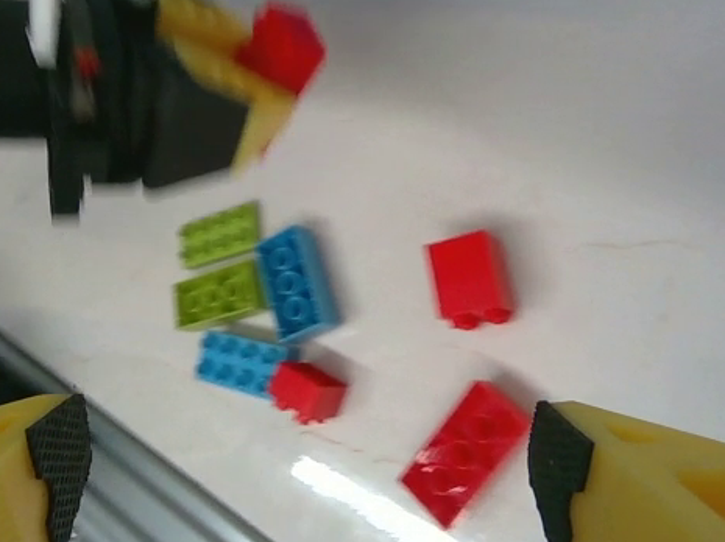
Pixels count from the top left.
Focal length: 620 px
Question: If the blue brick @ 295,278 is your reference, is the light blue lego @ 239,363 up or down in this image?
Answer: down

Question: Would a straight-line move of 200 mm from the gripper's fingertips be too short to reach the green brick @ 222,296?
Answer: yep

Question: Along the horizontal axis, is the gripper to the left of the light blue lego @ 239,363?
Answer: nope

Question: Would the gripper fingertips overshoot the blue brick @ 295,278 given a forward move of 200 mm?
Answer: nope

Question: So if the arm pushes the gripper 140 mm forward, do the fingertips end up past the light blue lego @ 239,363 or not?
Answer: nope

